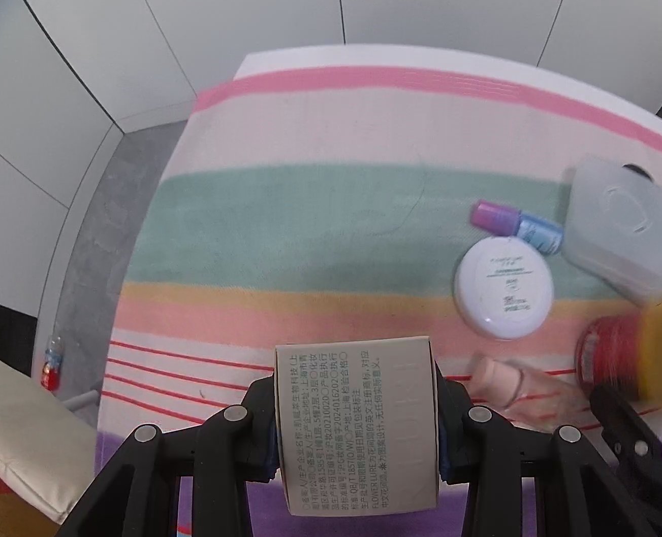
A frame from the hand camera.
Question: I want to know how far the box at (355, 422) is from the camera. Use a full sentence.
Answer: The image puts the box at (355, 422) at a depth of 0.075 m.

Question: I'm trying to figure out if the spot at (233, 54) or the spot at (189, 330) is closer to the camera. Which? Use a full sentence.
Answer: In this photo, of the spot at (233, 54) and the spot at (189, 330), the one closer to the camera is the spot at (189, 330).

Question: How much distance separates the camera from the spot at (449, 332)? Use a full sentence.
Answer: The camera is separated from the spot at (449, 332) by 0.151 m.

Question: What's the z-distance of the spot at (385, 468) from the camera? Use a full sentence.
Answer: The range from the camera to the spot at (385, 468) is 0.070 m.

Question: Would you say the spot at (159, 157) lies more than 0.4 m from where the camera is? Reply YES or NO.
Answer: YES.

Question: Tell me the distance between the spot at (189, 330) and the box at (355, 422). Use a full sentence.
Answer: The 3D distance between the spot at (189, 330) and the box at (355, 422) comes to 0.132 m.

